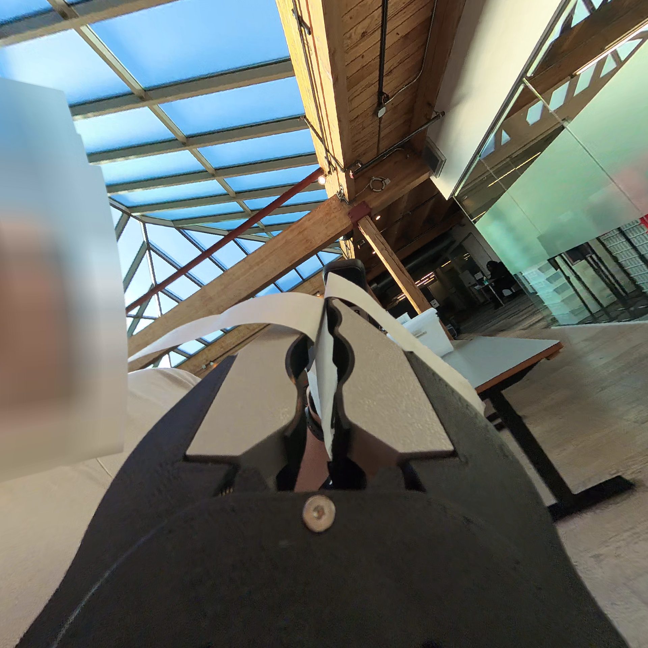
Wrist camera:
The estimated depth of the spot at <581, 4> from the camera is 175 centimetres.
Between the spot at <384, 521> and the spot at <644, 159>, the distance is 312 centimetres.
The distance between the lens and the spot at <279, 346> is 10 centimetres.
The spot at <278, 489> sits 35 centimetres from the camera.
